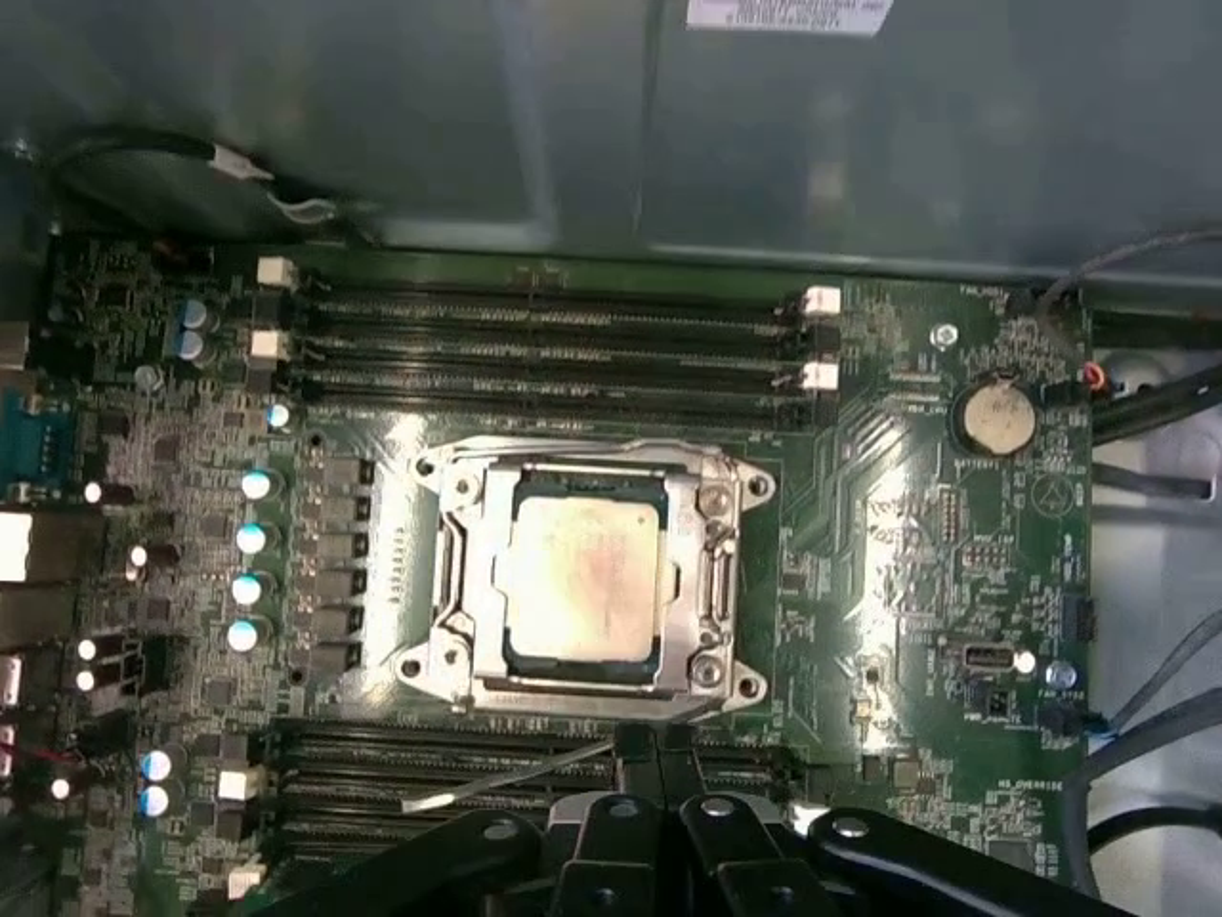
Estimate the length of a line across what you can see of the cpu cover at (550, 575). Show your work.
True size: about 8.2 cm
Opposite edges: (435, 571), (735, 583)
Size in pixels = sqrt((735 - 435)^2 + (583 - 571)^2) = 300 px
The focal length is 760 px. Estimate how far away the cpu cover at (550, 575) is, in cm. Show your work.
Depth = focal length * true size / size in pixels = 760 * 8.2 / 300 = 20.8 cm
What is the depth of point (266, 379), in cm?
19.7
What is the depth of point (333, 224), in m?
0.210
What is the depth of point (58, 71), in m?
0.144
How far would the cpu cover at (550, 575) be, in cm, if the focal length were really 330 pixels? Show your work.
Depth = focal length * true size / size in pixels = 330 * 8.2 / 300 = 9.0 cm
